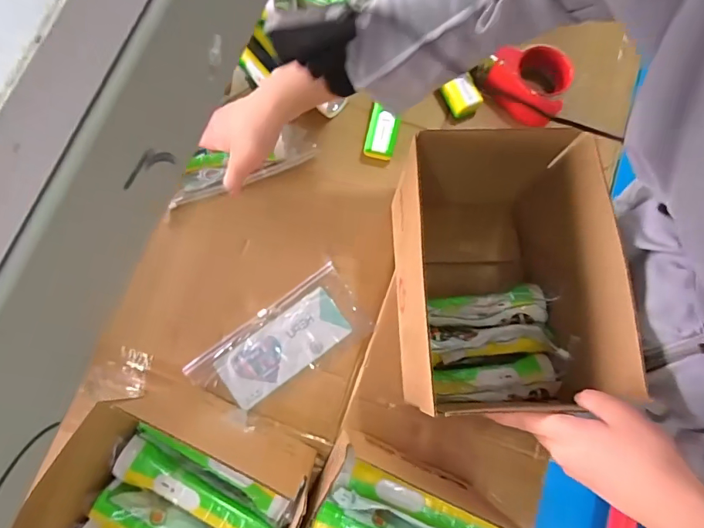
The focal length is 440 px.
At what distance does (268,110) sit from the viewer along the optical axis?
405 mm

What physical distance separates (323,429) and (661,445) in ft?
1.169

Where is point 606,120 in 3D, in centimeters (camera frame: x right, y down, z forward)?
(43.9, -24.7, 76.3)

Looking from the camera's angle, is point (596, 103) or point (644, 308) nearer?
point (644, 308)

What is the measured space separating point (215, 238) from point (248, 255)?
4.8 cm

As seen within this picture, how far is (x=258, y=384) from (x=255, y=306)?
0.349ft

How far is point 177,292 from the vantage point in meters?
0.574

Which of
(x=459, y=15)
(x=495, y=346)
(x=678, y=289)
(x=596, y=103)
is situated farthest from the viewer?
(x=596, y=103)

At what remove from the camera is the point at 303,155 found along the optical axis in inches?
24.39

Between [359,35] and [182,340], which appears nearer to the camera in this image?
[359,35]

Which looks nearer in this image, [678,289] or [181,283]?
[678,289]

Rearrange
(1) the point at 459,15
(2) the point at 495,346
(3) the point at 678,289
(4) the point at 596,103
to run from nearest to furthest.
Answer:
(1) the point at 459,15
(3) the point at 678,289
(2) the point at 495,346
(4) the point at 596,103

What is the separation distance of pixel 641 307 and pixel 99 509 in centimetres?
53.8

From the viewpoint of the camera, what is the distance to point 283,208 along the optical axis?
0.623 m

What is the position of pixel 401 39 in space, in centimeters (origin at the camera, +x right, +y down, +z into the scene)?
(3.8, -17.4, 34.3)

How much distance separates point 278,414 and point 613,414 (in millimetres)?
369

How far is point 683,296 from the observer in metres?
0.380

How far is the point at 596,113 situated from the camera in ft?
2.493

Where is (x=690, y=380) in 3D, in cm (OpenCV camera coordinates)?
(28.7, 9.9, 37.5)

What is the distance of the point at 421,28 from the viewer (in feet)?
1.111

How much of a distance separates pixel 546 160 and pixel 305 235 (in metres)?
0.323

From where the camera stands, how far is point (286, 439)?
0.541 metres

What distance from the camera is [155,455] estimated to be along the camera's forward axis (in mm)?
430
